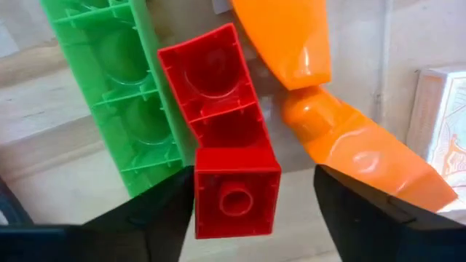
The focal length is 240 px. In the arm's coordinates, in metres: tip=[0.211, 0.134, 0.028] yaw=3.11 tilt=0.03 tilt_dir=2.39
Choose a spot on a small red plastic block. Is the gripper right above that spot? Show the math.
Small red plastic block: at (226, 171)
Going straight down, the gripper lands at: (256, 174)
Gap right in the image ~ -0.013 m
Gap up in the image ~ 0.015 m
Image right, in the arm's axes = (cos(yaw), sin(yaw)) = (cos(3.11), sin(3.11)) = (-1.000, 0.032)
Image up, in the arm's axes = (-sin(yaw), cos(yaw)) = (-0.032, -1.000)
Move = gap right * image right + gap up * image up = -0.013 * (-1.000, 0.032) + 0.015 * (-0.032, -1.000) = (0.013, -0.015) m
Target = tip + move = (0.211, 0.134) + (0.013, -0.015) = (0.224, 0.119) m
Length of the move = sqrt(0.013**2 + (-0.015)**2) = 0.01985 m
Lined up (within 0.02 m)? 0.01985 < 0.02, so yes
